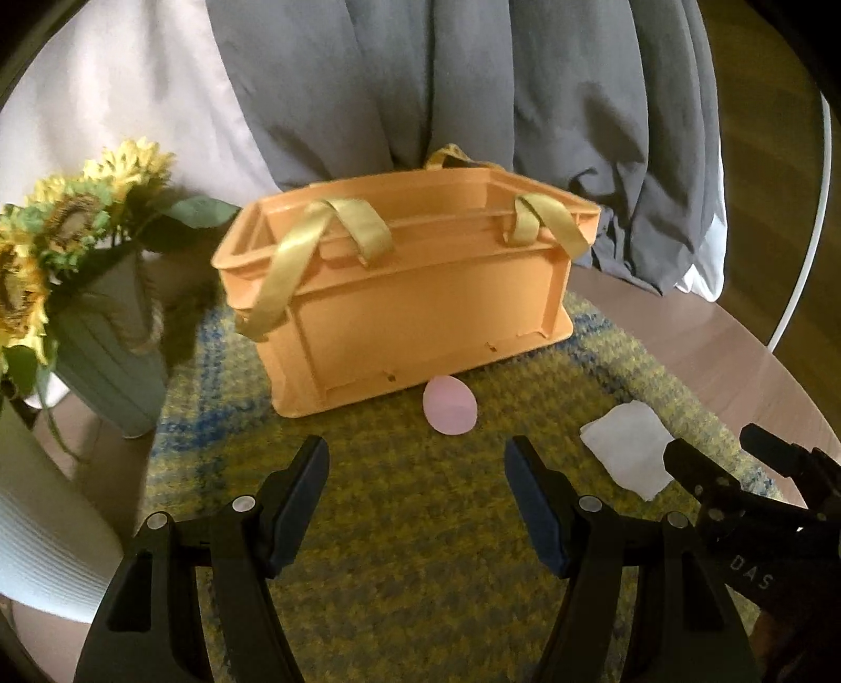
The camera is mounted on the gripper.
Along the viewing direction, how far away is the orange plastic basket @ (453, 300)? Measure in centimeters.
23.5 cm
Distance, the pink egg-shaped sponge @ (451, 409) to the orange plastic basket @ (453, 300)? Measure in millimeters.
79 mm
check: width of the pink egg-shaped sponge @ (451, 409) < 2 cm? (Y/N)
N
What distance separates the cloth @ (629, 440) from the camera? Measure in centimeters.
20.3 cm
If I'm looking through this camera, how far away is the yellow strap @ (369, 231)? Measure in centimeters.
16.3 cm
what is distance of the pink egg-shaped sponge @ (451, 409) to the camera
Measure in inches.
8.4 in
